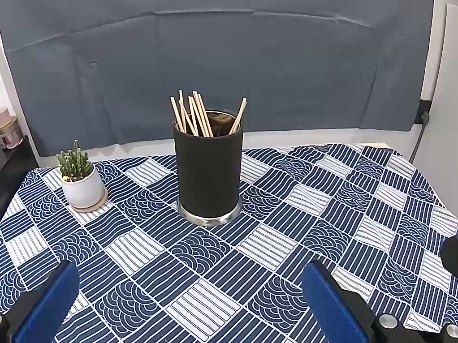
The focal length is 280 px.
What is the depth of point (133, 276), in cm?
39.6
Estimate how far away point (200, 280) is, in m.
0.39
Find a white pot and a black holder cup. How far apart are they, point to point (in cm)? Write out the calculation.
White pot: pixel (86, 191), depth ≈ 48.5 cm
Black holder cup: pixel (208, 163), depth ≈ 40.2 cm
Offset across the image ≈ 22.1 cm
Depth offset = 48.5 - 40.2 = 8.3 cm
Straight-line distance = sqrt(offset across the image^2 + depth offset^2) = sqrt(22.1^2 + 8.3^2) = 23.6 cm
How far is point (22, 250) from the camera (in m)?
0.43
